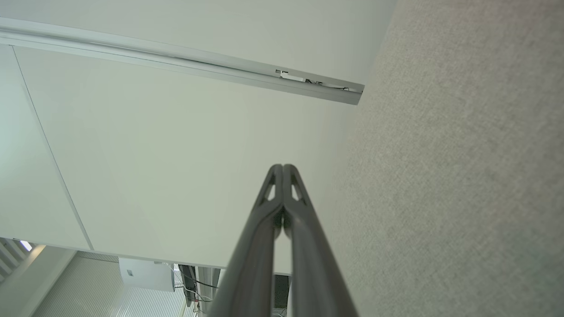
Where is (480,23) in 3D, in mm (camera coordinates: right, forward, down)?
(145, 157, -99)

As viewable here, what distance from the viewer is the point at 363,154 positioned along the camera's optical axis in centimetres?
31.2

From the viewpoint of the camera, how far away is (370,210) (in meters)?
0.27

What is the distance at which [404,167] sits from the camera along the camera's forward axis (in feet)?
0.71

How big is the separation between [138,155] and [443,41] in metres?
0.90

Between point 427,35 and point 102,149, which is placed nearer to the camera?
point 427,35

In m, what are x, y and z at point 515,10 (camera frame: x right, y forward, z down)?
(0.148, 0.131, -0.093)

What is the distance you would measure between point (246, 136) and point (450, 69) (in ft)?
2.06

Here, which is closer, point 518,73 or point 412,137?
point 518,73

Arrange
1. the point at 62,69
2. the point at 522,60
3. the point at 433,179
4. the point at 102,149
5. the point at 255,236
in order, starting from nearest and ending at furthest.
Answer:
the point at 255,236
the point at 522,60
the point at 433,179
the point at 62,69
the point at 102,149

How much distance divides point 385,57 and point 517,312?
11.63 inches

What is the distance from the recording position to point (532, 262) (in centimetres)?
10.6

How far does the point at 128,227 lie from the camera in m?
1.03

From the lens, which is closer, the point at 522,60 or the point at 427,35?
the point at 522,60

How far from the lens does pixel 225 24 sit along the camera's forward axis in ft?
1.90

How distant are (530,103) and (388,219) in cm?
14.8

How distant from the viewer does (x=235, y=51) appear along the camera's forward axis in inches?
24.13

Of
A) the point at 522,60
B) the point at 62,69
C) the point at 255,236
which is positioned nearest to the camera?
the point at 255,236

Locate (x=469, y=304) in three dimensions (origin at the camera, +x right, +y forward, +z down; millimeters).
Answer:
(117, 133, 91)

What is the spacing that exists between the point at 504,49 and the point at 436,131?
0.227 feet

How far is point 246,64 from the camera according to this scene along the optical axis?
629 mm

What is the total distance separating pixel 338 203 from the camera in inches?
14.53

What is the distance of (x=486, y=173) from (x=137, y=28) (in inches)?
29.91
